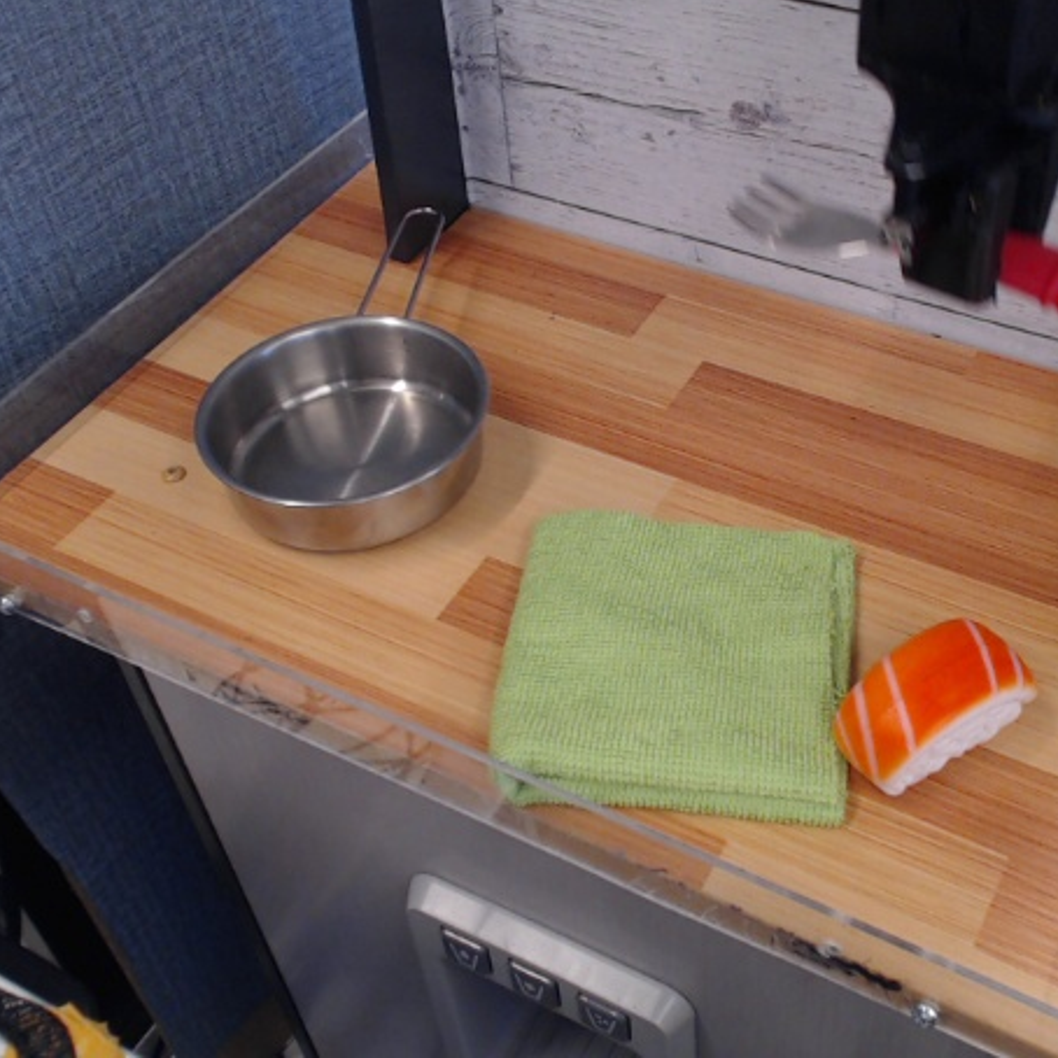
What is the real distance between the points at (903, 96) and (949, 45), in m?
0.017
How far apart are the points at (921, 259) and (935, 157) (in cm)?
6.0
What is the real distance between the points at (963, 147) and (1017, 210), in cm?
6.9
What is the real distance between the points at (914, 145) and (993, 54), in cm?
3.0
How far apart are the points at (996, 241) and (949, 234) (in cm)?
1.4
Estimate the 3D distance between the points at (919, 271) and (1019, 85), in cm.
6.8
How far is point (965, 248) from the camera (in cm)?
39.6
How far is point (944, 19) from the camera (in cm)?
35.6
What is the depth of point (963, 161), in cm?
36.8
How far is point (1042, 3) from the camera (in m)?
0.347
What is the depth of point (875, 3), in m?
0.365
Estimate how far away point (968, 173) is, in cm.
36.9
